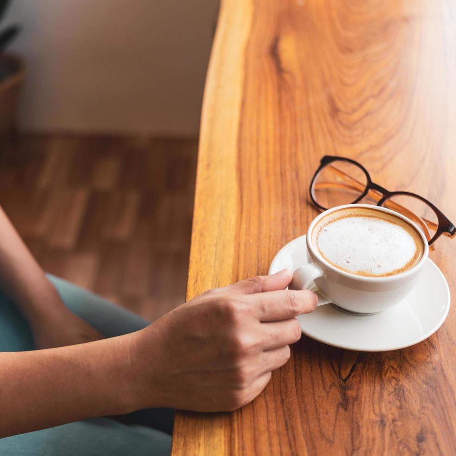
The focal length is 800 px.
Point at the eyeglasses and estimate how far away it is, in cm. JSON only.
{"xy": [359, 187], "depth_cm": 77.8}
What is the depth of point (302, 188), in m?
0.778
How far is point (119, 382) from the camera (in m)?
0.617
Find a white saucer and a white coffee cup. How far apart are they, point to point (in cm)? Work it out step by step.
White saucer: at (377, 325), depth: about 63.7 cm
White coffee cup: at (352, 282), depth: about 61.1 cm
Offset across the image: about 4.4 cm
Depth offset = 63.7 - 61.1 = 2.6 cm
Distance = sqrt(offset across the image^2 + depth offset^2) = sqrt(4.4^2 + 2.6^2) = 5.1 cm
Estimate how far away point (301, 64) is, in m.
0.951
